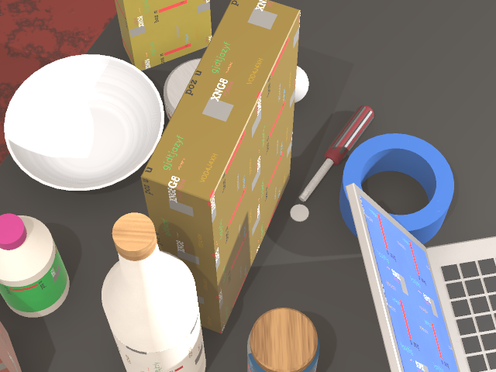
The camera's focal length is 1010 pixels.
- viewer distance to the bottle located at <30, 267>: 35.9 in
- true distance the spot at pixel <446, 319> to the bottle located at <30, 267>: 15.7 in
- Euclidean distance the bowl located at <84, 122> to the spot at pixel <393, 346>: 18.3 in
- depth at the bowl located at <84, 122>: 43.1 in
- the spot at pixel <393, 346> observed depth: 31.2 in
- the spot at pixel <446, 319> distance from viewpoint: 38.6 in
- measured depth of the spot at pixel <459, 252>: 39.9 in
- depth of the spot at pixel <154, 13>: 41.5 in
